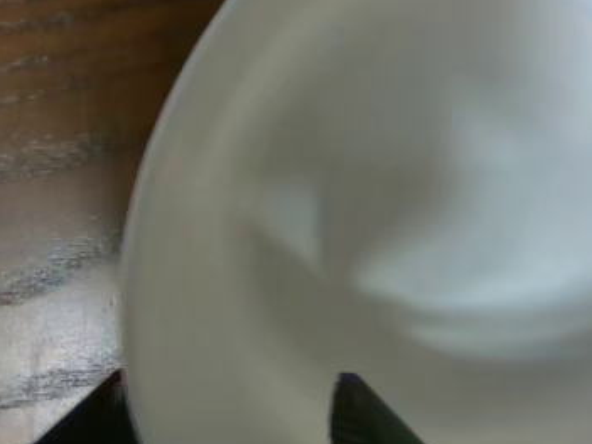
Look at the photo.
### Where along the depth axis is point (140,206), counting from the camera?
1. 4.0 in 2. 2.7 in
1

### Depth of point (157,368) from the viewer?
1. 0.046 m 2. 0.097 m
2

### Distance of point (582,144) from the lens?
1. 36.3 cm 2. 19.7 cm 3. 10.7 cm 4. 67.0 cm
3

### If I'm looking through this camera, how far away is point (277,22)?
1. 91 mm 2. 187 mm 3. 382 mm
1

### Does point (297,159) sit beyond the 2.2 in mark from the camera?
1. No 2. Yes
2

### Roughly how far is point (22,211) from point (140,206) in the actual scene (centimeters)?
2.4 cm

